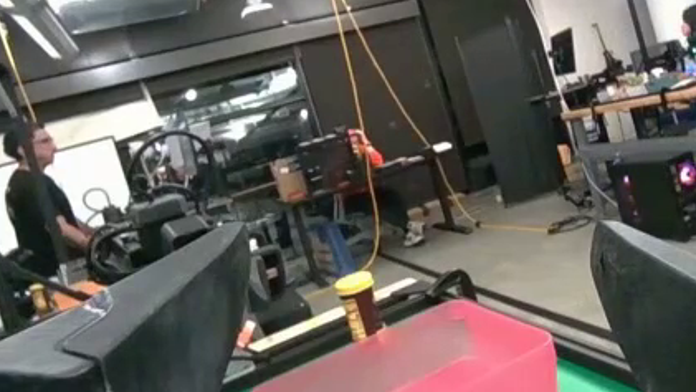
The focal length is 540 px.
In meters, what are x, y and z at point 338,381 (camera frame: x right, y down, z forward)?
(-0.009, 0.196, 0.590)

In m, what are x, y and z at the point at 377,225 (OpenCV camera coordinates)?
(0.290, 0.276, 5.144)

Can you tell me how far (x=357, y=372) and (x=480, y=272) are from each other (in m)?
3.25

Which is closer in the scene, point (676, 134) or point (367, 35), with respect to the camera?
point (676, 134)

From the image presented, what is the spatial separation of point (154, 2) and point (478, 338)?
4784 millimetres

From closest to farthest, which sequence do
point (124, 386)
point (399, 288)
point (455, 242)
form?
point (124, 386)
point (399, 288)
point (455, 242)

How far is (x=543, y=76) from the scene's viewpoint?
5074 mm

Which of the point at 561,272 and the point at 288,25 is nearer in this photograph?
the point at 561,272

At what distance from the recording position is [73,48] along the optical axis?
4452 millimetres

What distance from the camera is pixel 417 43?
17.005 feet

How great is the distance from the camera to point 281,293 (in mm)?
665

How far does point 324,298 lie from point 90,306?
13.304 ft

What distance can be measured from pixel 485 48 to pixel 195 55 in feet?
8.99

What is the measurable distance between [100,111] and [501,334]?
514.5 cm

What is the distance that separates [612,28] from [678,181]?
7.814ft

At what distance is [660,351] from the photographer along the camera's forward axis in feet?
0.28

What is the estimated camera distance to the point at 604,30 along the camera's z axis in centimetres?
485.5

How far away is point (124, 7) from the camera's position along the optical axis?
15.053 feet

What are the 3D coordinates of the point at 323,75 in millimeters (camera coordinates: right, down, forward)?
(-230, -1155, 5123)

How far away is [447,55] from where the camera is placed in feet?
17.02

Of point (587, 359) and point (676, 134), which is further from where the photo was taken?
point (676, 134)

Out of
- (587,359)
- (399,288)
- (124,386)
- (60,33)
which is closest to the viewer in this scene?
(124,386)

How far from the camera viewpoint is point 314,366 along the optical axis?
1.923 ft
